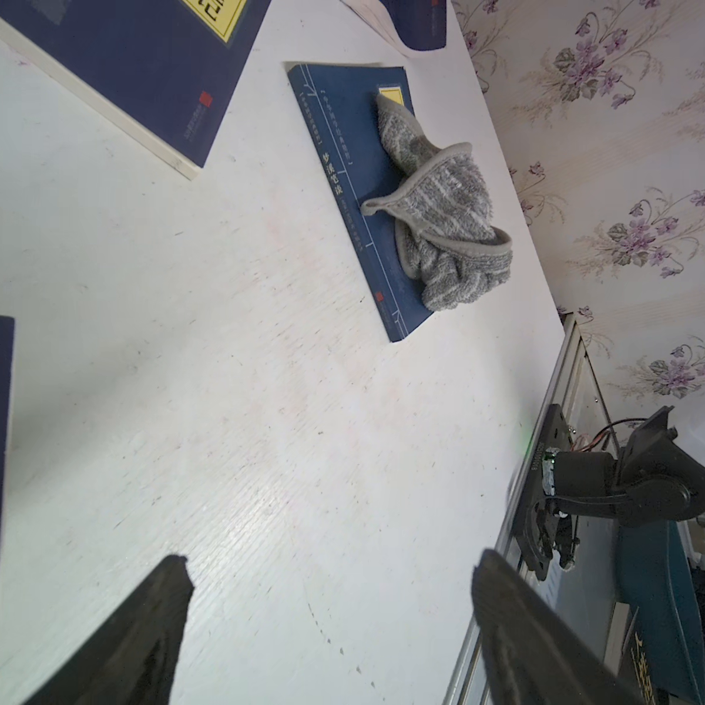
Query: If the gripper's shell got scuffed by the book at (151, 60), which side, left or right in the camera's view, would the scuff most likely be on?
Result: left
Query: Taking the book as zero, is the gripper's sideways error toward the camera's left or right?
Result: right
